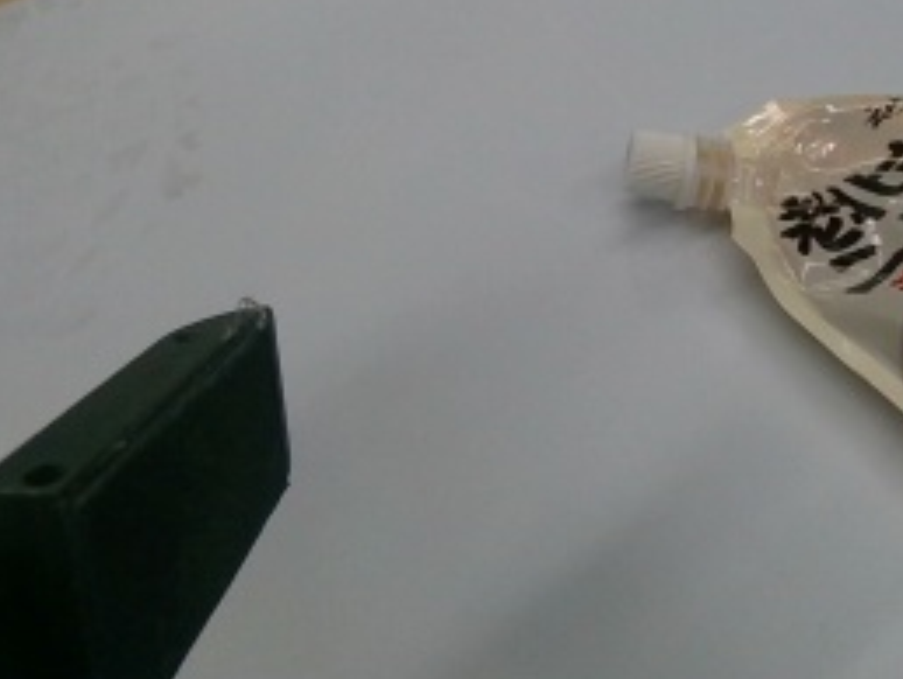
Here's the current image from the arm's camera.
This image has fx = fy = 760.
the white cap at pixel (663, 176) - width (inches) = 0.7
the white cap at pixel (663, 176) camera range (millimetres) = 197
